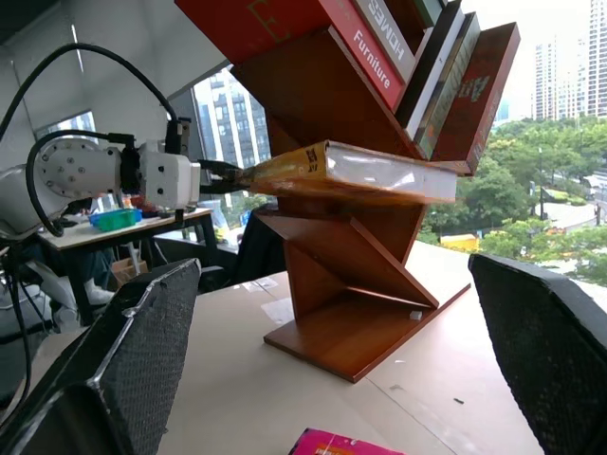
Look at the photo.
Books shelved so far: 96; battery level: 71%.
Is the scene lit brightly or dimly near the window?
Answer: Brightly, with daylight
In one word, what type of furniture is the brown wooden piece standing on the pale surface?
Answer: Bookshelf
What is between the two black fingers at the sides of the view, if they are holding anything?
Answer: The two black fingers are open and aren't holding anything.
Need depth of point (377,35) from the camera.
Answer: 334 millimetres.
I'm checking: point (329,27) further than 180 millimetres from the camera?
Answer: Yes.
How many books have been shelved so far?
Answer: 96 books
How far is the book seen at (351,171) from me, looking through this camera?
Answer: 283 millimetres.
